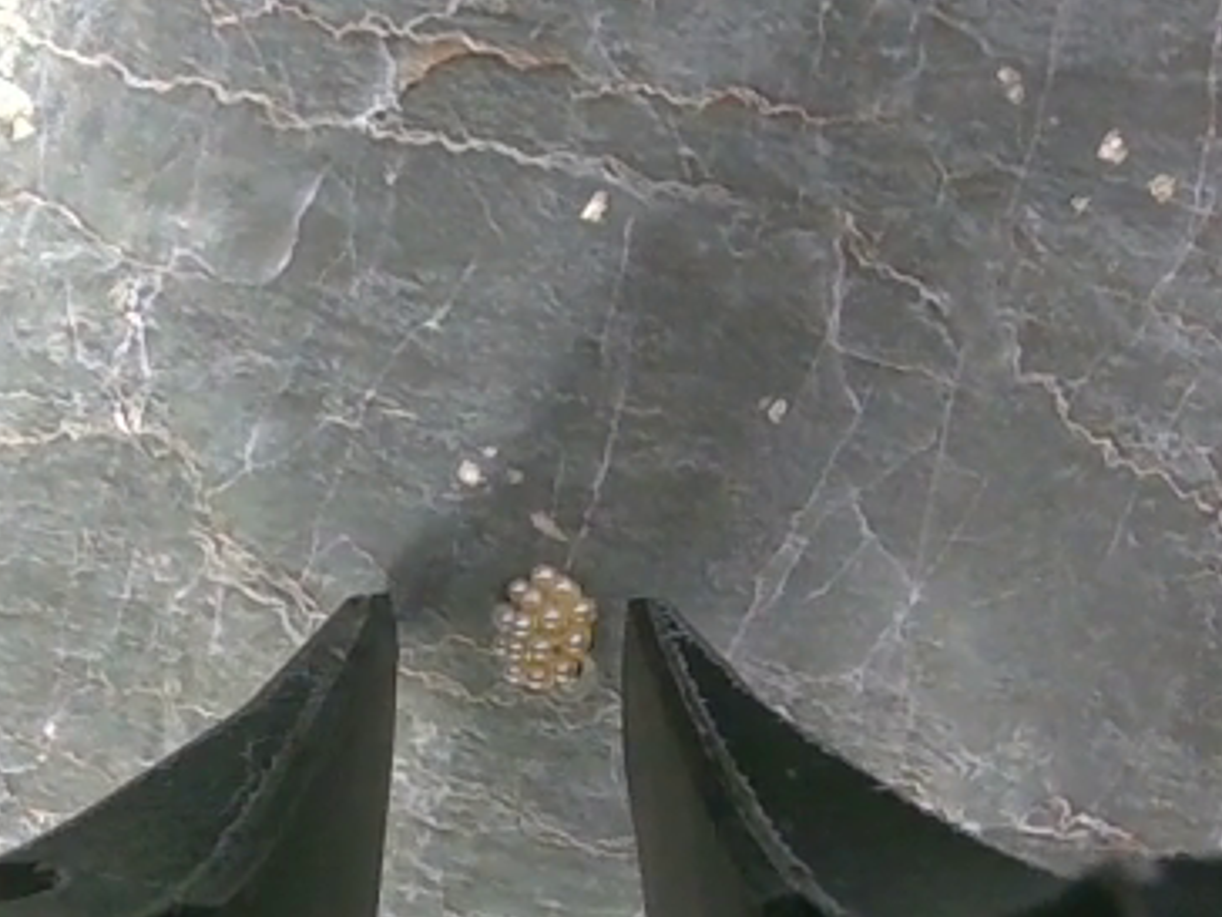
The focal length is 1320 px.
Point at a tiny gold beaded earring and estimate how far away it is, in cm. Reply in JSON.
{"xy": [552, 629], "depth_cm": 15.6}
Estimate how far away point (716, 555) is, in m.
0.15
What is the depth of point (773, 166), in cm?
13.9
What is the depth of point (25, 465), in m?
0.15
